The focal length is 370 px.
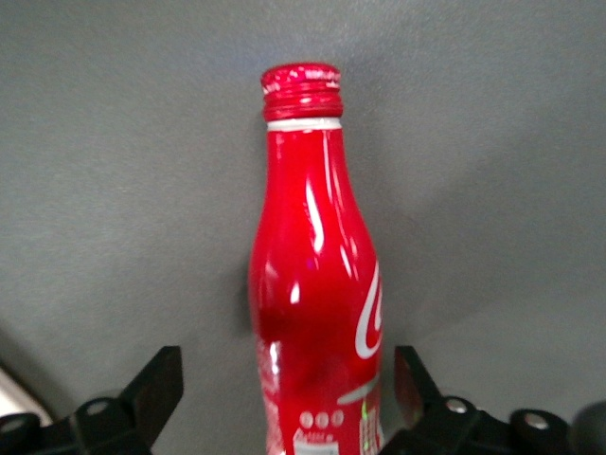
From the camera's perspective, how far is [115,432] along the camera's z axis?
0.281 ft

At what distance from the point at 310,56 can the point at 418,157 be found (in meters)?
0.060

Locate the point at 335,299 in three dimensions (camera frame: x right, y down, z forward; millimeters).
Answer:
(10, 24, 125)

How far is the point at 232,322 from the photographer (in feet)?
0.546

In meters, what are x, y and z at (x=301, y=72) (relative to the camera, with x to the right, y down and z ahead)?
(-0.002, -0.051, 0.120)

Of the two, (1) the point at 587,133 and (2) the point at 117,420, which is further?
(1) the point at 587,133

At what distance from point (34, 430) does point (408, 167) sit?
0.490ft

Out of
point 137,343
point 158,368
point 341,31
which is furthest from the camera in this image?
point 137,343

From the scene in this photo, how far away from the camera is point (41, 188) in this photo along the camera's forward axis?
0.507ft

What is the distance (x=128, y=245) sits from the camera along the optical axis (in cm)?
15.9

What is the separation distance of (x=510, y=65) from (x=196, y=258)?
0.502 ft

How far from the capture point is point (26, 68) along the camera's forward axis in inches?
5.70

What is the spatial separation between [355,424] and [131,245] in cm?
11.8

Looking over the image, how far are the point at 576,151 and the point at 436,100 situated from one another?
0.064 metres

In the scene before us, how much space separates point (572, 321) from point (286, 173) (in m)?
0.149

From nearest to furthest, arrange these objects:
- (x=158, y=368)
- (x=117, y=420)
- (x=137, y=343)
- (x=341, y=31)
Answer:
(x=117, y=420), (x=158, y=368), (x=341, y=31), (x=137, y=343)

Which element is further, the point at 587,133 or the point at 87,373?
the point at 87,373

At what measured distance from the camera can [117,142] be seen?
0.151 m

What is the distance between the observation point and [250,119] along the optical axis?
0.490 ft

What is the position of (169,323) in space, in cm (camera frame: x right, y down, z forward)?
(-6.3, 4.4, 16.6)

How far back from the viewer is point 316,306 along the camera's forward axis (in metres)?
0.125

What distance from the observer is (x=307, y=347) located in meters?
0.128

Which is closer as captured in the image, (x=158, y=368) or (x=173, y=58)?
(x=158, y=368)
